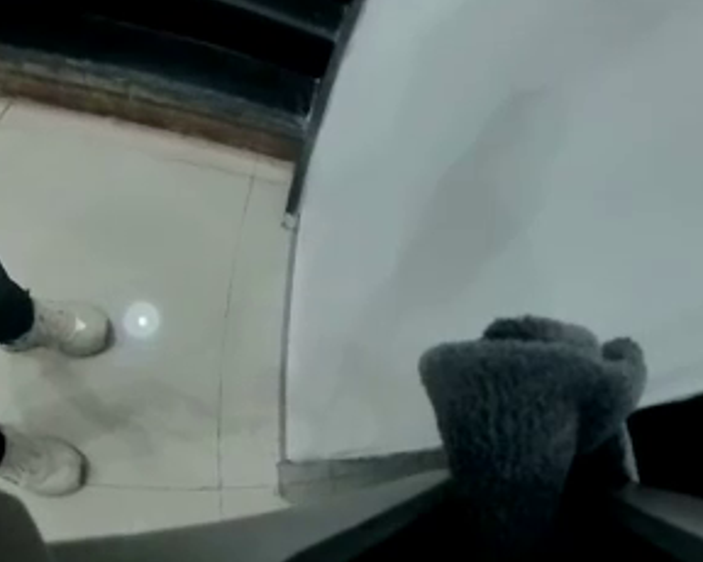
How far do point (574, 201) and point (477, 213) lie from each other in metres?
0.087

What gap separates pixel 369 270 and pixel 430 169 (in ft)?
0.494

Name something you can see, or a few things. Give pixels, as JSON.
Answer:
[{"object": "grey cloth", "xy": [526, 431]}]

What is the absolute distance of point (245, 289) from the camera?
1.027 metres

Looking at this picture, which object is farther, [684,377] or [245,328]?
[245,328]

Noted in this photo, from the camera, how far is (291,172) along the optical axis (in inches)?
45.52

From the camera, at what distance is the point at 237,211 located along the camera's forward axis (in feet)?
3.559

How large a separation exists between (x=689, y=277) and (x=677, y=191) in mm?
35

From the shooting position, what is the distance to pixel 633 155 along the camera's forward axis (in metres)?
0.120

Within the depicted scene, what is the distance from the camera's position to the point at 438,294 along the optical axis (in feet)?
0.888

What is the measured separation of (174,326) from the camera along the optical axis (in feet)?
3.168

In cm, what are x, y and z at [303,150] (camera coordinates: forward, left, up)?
(106.3, 14.5, 36.0)

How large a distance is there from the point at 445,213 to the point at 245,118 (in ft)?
3.055

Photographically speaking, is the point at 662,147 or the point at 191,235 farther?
the point at 191,235

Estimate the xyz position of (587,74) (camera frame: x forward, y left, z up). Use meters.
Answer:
(0.152, -0.114, 0.114)

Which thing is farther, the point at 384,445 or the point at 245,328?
the point at 245,328

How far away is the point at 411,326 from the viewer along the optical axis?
1.007 ft

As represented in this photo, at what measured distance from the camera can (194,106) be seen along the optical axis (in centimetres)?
101.0
